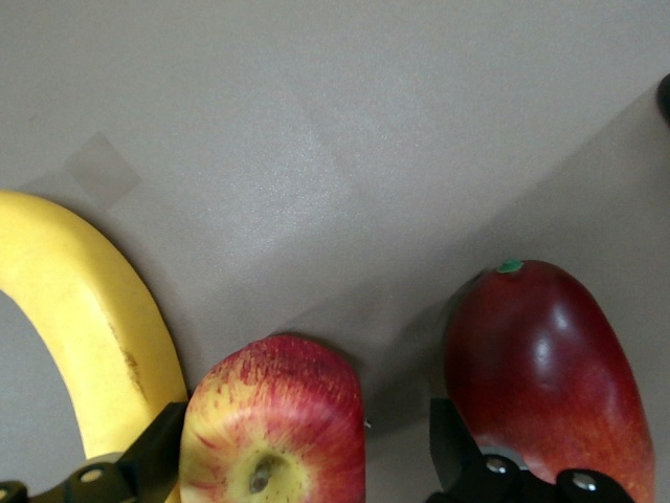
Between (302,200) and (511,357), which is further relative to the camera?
(302,200)

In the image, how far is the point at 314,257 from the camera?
0.183m

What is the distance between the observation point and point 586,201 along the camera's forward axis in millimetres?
178

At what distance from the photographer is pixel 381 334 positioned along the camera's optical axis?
0.603 feet

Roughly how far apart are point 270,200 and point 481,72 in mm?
108

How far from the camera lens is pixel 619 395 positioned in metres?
0.131

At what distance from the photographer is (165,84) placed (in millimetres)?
180

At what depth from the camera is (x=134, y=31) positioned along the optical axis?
0.586 feet

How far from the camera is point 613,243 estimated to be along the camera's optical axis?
179 millimetres

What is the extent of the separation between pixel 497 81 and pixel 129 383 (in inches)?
7.67

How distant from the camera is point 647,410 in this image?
0.184 metres

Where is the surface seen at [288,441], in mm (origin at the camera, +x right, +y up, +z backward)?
(-16, -60, -130)

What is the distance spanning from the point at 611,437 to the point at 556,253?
7.8 centimetres

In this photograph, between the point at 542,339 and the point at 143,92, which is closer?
the point at 542,339

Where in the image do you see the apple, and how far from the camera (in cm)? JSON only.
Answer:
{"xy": [274, 424], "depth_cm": 13.1}

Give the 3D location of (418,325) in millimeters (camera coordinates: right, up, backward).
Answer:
(36, -31, -183)

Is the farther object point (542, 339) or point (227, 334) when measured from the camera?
point (227, 334)

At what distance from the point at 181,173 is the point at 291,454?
0.414 feet
